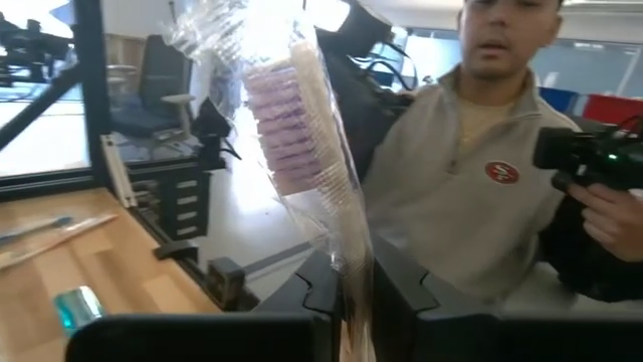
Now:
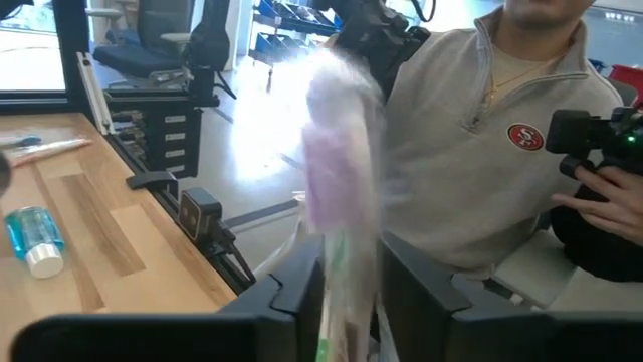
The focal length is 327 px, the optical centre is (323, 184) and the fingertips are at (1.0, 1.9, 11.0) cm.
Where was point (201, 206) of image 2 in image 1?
[227, 274]
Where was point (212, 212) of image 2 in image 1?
[237, 278]
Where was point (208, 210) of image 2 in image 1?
[233, 277]
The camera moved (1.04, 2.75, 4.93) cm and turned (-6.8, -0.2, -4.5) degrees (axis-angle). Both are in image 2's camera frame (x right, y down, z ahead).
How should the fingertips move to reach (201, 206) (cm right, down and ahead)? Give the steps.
In image 1: (227, 274)
Lens distortion: small
Without the rotation = (227, 274) rotated by (6.8, 0.2, 4.5) degrees = (225, 226)
Disparity in x = 225 - 201 = 24 px
Pixels from centre = 225 - 323 = -98 px
Depth = (focal length × move right - pixels from centre × move ahead) / disparity = (327 × 1.04 - (-98) × 4.93) / 24 = (340.08 - (-483.14)) / 24 = 823.22 / 24 = 34.3 cm
Right of the camera = (x - centre x) × depth / focal length = (201 - 323) × 34.3 / 327 = -12.8 cm
Down from the camera = (y - centre y) × depth / focal length = (206 - 184) × 34.3 / 327 = 2.3 cm
From the fingertips = (right, down, depth) - fingertips = (-12.8, 2.3, 34.3) - (1.0, 1.9, 11.0) = (-13.8, 0.4, 23.3) cm
If I closed now, would that point be between the fingertips? no
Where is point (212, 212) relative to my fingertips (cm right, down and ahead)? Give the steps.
In image 1: (237, 278)
Lens distortion: small
Without the rotation = (237, 278) rotated by (6.8, 0.2, 4.5) degrees = (235, 230)
Disparity in x = 235 - 212 = 23 px
Pixels from centre = 235 - 323 = -88 px
Depth = (focal length × move right - pixels from centre × move ahead) / disparity = (327 × 1.04 - (-88) × 4.93) / 23 = (340.08 - (-433.84)) / 23 = 773.92 / 23 = 33.6 cm
Right of the camera = (x - centre x) × depth / focal length = (212 - 323) × 33.6 / 327 = -11.4 cm
Down from the camera = (y - centre y) × depth / focal length = (212 - 184) × 33.6 / 327 = 2.9 cm
From the fingertips = (right, down, depth) - fingertips = (-11.4, 2.9, 33.6) - (1.0, 1.9, 11.0) = (-12.4, 1.0, 22.6) cm
If I closed now, would that point be between the fingertips? no
